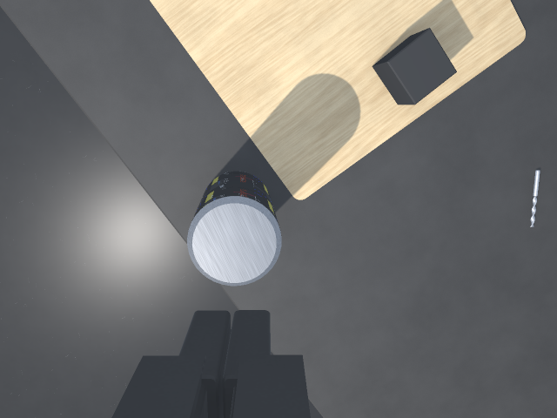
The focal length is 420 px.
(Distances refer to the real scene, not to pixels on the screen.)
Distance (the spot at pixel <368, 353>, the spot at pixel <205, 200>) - 11 in.
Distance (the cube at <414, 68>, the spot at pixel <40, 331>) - 56 in.
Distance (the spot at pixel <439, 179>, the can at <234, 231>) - 9 in.
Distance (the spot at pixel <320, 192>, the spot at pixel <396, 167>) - 3 in.
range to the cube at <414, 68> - 14 in.
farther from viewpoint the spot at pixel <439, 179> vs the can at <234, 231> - The spot at pixel <439, 179>.
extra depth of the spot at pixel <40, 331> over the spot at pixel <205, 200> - 41 in.
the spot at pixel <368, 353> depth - 18 in.
